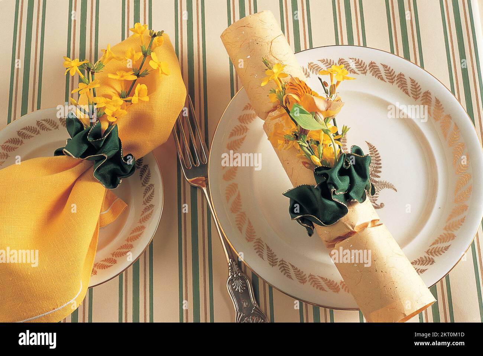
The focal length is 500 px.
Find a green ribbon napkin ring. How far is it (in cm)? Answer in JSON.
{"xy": [331, 191], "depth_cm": 40.4}
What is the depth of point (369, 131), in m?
0.508
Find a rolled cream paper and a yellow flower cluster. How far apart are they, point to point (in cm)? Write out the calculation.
Rolled cream paper: at (362, 221), depth ≈ 41.8 cm
Yellow flower cluster: at (125, 76), depth ≈ 45.2 cm
Offset in the image plane ≈ 24.3 cm
Depth offset = 45.2 - 41.8 = 3.4 cm
Distance = √(offset in the image plane² + depth offset²) = √(24.3² + 3.4²) = 24.5 cm
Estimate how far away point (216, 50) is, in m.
0.543
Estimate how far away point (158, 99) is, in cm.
46.6
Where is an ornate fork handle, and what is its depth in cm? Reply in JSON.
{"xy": [237, 278], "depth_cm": 50.1}
